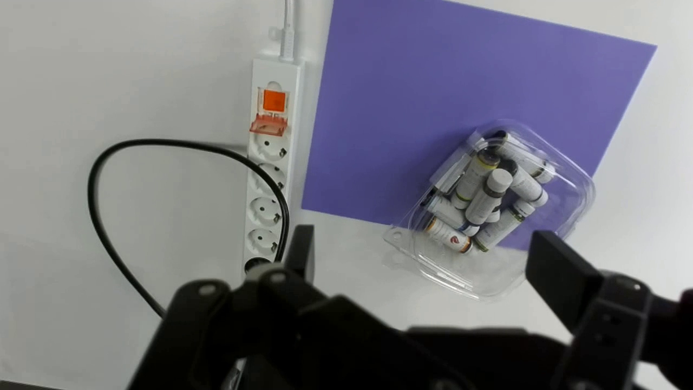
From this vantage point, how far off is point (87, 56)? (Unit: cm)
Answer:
42.5 cm
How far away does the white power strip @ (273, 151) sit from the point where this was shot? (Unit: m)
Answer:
0.438 m
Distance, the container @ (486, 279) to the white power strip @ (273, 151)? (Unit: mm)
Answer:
315 mm
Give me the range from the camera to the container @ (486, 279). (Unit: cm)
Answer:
51.4 cm
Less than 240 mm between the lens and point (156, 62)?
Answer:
no
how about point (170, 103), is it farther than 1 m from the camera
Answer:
no
